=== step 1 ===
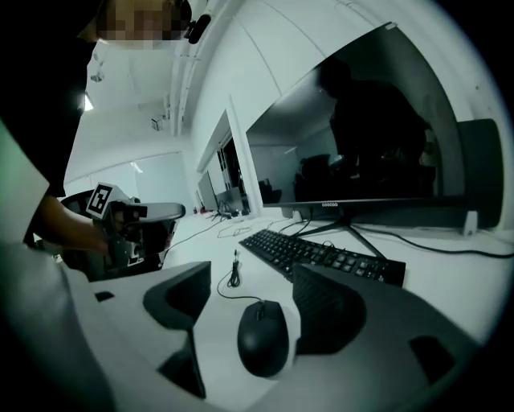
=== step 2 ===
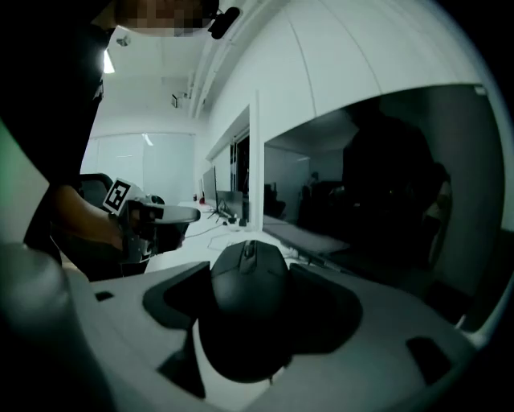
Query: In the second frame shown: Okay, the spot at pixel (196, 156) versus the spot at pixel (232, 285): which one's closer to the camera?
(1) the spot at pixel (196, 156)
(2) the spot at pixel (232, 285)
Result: 2
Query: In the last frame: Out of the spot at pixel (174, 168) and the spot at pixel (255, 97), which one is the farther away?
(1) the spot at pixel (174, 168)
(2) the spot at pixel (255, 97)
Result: 1
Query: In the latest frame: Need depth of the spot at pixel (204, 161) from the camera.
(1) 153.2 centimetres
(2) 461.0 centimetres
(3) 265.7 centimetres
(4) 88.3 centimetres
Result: 3
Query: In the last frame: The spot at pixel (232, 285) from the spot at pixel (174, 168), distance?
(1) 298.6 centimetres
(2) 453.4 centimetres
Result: 1
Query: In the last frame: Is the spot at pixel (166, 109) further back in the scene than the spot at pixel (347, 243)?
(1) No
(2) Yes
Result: 2
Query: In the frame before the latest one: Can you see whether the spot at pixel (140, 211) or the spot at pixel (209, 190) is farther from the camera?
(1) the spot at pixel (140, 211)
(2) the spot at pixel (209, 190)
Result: 2
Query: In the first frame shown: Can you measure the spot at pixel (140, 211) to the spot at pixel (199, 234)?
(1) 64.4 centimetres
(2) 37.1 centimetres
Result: 1
